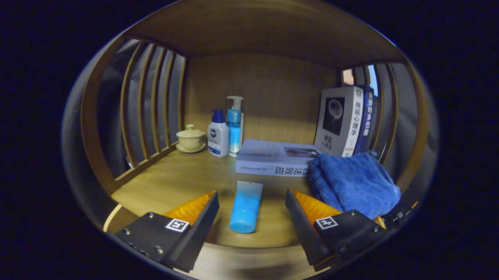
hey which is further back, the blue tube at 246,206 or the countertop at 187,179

The countertop

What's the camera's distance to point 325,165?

18.9 cm

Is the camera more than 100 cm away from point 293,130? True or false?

False

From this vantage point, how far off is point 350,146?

22.8 cm

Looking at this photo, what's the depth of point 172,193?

17.7 cm

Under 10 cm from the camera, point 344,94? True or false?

False

